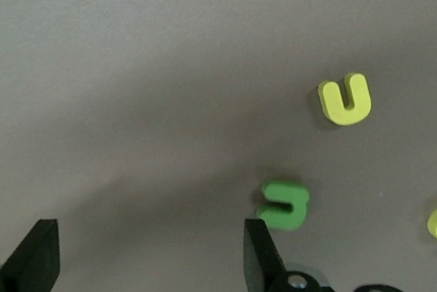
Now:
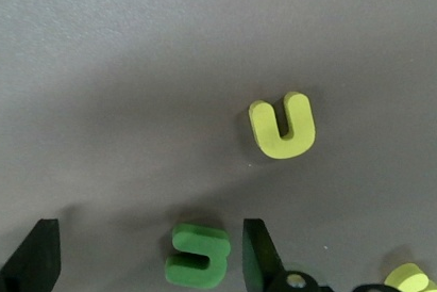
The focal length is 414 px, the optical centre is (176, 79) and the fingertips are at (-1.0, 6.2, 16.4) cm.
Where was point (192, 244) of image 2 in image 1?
[279, 194]
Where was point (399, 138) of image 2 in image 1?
[436, 105]
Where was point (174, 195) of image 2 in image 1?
[258, 159]
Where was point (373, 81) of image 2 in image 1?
[415, 62]
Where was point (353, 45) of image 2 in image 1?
[398, 34]
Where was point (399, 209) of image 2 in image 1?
out of view
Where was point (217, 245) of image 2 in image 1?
[298, 194]
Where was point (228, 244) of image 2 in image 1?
[306, 193]
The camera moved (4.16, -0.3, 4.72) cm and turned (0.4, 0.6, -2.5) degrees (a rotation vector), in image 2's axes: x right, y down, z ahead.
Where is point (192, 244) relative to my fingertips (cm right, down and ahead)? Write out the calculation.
In image 1: (279, 194)
Lens distortion: small
Without the rotation = (279, 194) rotated by (-0.4, -0.6, 2.5) degrees = (269, 201)
Disparity in x = 269 - 192 = 77 px
Pixels from centre = 269 - 176 = 93 px
Depth = (focal length * move right - pixels from centre * move ahead) / disparity = (414 * 4.16 - 93 * 4.72) / 77 = (1722.24 - 438.96) / 77 = 1283.28 / 77 = 16.7 cm
Right of the camera = (x - centre x) * depth / focal length = (192 - 176) * 16.7 / 414 = 0.6 cm
Down from the camera = (y - centre y) * depth / focal length = (244 - 79) * 16.7 / 414 = 6.7 cm
From the fingertips = (right, down, depth) - fingertips = (0.6, 6.7, 16.7) - (-1.0, 6.2, 16.4) = (1.6, 0.5, 0.3) cm
Is that point where the fingertips would close? yes
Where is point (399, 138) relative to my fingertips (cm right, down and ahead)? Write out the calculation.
In image 1: (436, 105)
Lens distortion: small
Without the rotation = (436, 105) rotated by (-0.4, -0.6, 2.5) degrees = (429, 119)
Disparity in x = 429 - 399 = 30 px
Pixels from centre = 429 - 176 = 253 px
Depth = (focal length * move right - pixels from centre * move ahead) / disparity = (414 * 4.16 - 253 * 4.72) / 30 = (1722.24 - 1194.16) / 30 = 528.08 / 30 = 17.6 cm
Right of the camera = (x - centre x) * depth / focal length = (399 - 176) * 17.6 / 414 = 9.5 cm
Down from the camera = (y - centre y) * depth / focal length = (138 - 79) * 17.6 / 414 = 2.5 cm
From the fingertips = (right, down, depth) - fingertips = (9.5, 2.5, 17.6) - (-1.0, 6.2, 16.4) = (10.5, -3.7, 1.2) cm
Is that point where the fingertips would close? no
